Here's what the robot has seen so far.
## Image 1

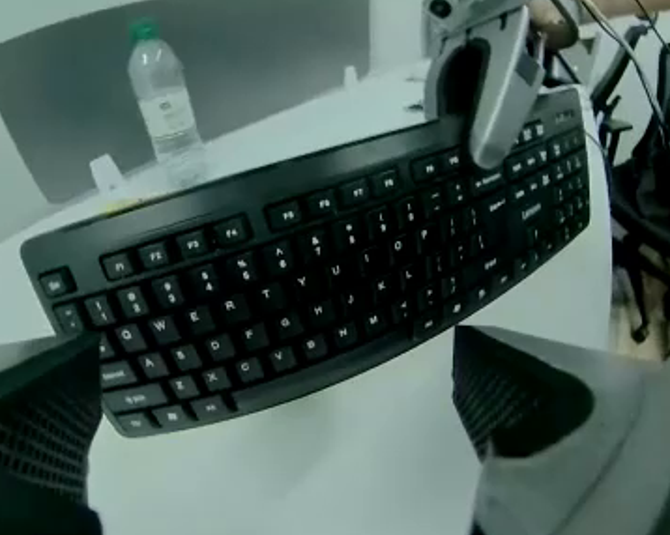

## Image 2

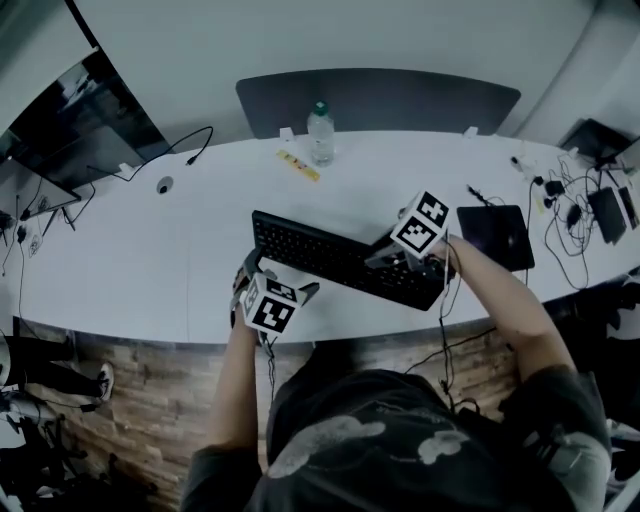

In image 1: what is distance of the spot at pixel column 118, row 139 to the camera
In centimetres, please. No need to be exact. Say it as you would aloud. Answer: Thirty centimetres.
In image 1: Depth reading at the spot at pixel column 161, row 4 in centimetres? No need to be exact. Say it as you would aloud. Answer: Twenty-three centimetres.
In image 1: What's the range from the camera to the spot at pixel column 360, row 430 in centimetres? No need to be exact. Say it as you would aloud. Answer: Seventeen centimetres.
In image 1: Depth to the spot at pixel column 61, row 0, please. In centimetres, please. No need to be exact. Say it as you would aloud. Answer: Twenty-two centimetres.
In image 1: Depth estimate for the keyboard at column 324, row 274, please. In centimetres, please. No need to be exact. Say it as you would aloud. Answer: Fourteen centimetres.
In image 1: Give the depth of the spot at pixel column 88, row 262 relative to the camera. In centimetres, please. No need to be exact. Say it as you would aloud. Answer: Ten centimetres.
